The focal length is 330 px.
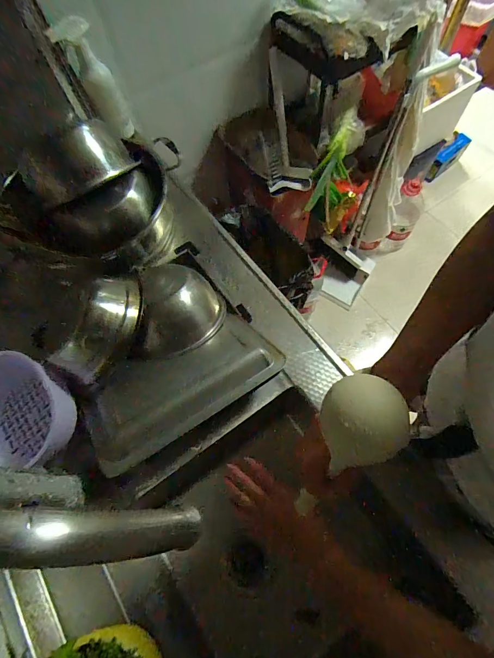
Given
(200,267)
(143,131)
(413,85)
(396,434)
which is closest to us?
(396,434)

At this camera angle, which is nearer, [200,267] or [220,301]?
[220,301]

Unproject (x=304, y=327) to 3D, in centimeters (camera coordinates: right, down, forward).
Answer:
(10.5, -0.3, 60.5)

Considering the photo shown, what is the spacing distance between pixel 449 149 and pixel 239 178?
1314mm

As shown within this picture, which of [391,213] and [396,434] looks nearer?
[396,434]

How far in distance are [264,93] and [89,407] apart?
1.072 meters

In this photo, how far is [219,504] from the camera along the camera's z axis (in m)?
0.525

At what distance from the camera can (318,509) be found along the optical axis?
20.78 inches

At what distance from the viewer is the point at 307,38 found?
845 mm

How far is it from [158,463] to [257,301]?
328 millimetres

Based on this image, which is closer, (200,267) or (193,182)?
(200,267)

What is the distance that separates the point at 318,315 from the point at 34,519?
140.9cm

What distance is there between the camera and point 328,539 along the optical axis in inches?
20.39

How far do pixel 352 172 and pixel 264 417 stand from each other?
1.150 meters

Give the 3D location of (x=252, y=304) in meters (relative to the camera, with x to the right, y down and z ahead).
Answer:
(0.011, -0.046, 0.632)

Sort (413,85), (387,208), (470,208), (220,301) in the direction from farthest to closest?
(470,208) → (387,208) → (413,85) → (220,301)

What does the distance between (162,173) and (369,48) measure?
62.3 cm

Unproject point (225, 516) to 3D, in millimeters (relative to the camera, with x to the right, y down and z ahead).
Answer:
(-33, 293, 519)

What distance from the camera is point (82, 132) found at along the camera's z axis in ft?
1.926

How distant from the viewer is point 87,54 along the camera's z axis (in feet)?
2.282

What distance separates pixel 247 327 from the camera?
1.946ft

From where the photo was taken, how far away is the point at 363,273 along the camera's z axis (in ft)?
5.046

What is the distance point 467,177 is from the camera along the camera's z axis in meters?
1.837
